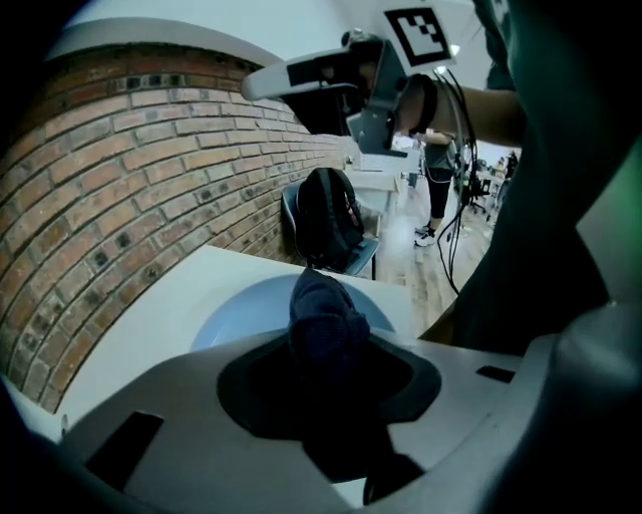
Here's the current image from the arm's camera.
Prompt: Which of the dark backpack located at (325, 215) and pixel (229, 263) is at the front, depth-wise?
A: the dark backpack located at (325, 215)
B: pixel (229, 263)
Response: B

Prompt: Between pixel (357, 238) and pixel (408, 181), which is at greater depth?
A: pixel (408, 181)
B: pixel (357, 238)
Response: A

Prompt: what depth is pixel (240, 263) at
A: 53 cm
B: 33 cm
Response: B

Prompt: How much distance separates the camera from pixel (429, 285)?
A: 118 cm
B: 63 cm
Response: A

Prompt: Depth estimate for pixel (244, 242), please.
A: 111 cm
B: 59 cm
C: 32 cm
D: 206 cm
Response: B

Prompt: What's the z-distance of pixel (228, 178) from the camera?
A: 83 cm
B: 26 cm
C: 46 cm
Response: C

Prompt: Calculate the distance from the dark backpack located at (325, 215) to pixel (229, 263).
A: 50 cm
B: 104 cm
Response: A

